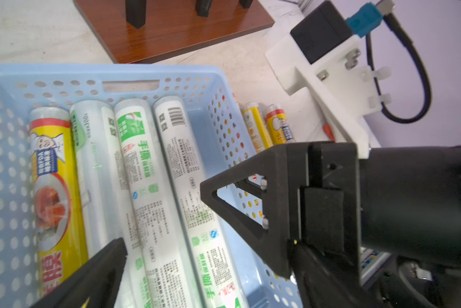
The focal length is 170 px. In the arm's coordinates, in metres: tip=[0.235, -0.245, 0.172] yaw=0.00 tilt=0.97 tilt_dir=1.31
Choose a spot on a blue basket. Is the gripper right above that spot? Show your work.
Blue basket: pixel (18, 88)
Where the gripper would land: (177, 245)
Gap right in the image ≈ -0.173 m
Gap up in the image ≈ 0.132 m
Image right, in the arm's axes = (cos(yaw), sin(yaw)) = (cos(0.00), sin(0.00)) = (1.000, 0.000)
Image up, in the arm's axes = (-sin(yaw), cos(yaw)) = (0.000, 1.000)
Move = gap right × image right + gap up × image up = -0.173 × (1.000, 0.000) + 0.132 × (0.000, 1.000) = (-0.173, 0.132) m
Target = tip + move = (0.235, -0.245) + (-0.173, 0.132) = (0.062, -0.113) m
Distance to move = √((-0.173)² + 0.132²) = 0.218 m
Lined up (within 0.02 m)? 0.218 ≥ 0.02, so no
